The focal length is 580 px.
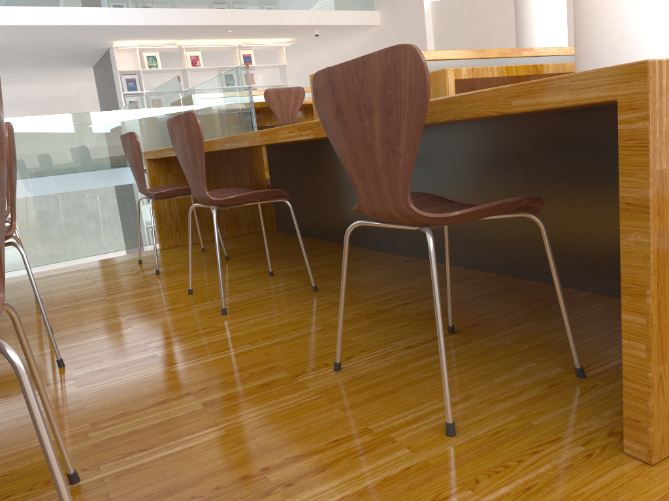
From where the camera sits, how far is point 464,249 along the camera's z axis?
2.26 m

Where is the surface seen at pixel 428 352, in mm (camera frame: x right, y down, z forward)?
(235, 256, 1452)

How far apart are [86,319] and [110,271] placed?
38.5 inches

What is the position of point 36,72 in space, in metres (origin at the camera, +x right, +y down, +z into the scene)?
(-5.40, -3.22, 10.49)

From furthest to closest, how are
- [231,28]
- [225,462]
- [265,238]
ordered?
[231,28] > [265,238] > [225,462]

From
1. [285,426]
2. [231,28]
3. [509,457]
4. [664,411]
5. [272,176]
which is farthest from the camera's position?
[231,28]

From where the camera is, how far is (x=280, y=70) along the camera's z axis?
407 inches

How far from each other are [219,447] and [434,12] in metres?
8.63

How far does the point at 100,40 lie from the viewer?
842 centimetres

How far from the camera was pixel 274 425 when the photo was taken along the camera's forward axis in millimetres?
1160

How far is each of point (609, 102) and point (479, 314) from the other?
0.91m

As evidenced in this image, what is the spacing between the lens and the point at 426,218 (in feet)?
3.54

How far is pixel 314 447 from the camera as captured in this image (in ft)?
3.47

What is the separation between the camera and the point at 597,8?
6.21ft

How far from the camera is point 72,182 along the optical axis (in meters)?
3.32

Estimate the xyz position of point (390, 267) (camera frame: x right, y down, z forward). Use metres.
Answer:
(0.23, 0.07, 2.42)

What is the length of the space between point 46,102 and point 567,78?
13.1m

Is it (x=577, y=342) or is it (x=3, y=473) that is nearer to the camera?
(x=3, y=473)

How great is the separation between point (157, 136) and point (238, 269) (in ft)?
4.34

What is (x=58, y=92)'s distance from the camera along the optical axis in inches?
476

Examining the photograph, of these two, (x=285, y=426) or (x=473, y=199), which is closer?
(x=285, y=426)

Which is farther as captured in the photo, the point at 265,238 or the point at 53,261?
the point at 53,261

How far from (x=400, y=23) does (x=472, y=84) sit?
6773mm
